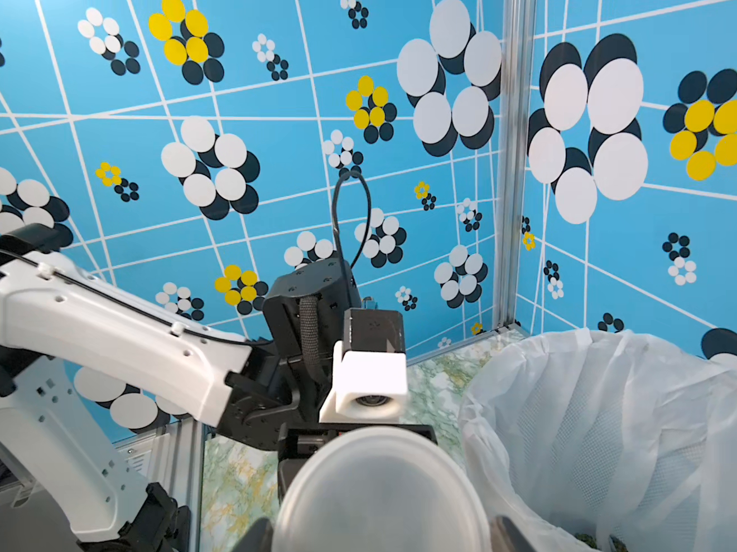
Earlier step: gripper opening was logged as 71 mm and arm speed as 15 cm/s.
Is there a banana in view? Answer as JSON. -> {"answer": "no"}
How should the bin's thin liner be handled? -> Move slowly around it and avoid snagging it, as thin plastic can tear easily.
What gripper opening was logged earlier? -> The gripper opening was logged as 71 mm.
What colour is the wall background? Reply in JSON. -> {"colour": "blue"}
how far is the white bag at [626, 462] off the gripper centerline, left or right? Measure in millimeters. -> Right 271 mm
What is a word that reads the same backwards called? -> A word that reads the same backwards is called a palindrome.
